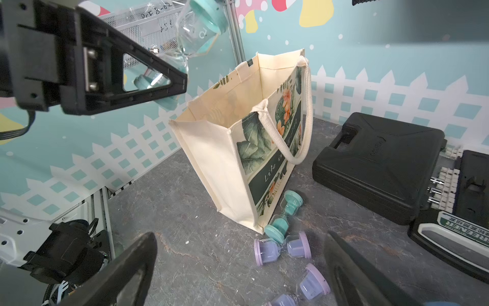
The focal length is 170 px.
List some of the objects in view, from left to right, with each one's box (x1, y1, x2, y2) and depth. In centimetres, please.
white wire basket: [100, 0, 187, 69]; 46.3 cm
beige tote bag: [170, 49, 313, 234]; 25.7 cm
black plastic tool case: [312, 113, 445, 225]; 34.9 cm

